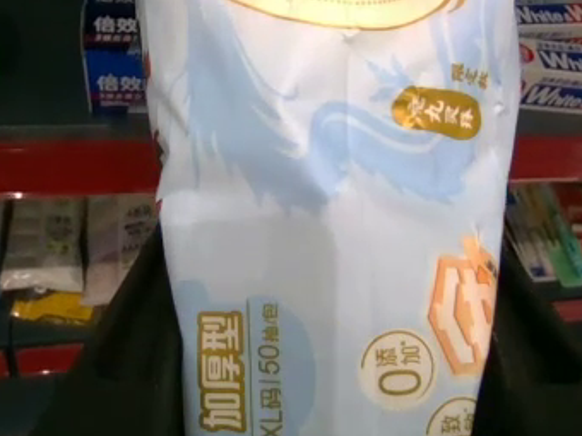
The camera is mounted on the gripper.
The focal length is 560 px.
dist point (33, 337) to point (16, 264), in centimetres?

Estimated: 9.6cm.

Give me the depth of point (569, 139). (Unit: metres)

It's about 0.465m away.

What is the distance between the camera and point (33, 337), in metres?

Around 0.698m.

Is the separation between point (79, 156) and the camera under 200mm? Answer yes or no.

no

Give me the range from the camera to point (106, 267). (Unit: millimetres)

Close to 705mm.

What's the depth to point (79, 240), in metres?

Roughly 0.740m from the viewpoint.

